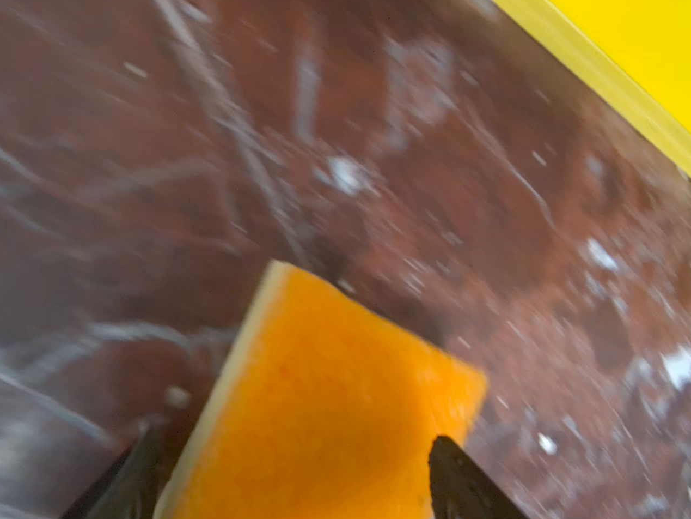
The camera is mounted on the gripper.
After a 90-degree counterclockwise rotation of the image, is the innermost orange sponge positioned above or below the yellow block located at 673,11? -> below
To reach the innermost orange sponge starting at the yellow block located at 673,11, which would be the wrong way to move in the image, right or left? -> right
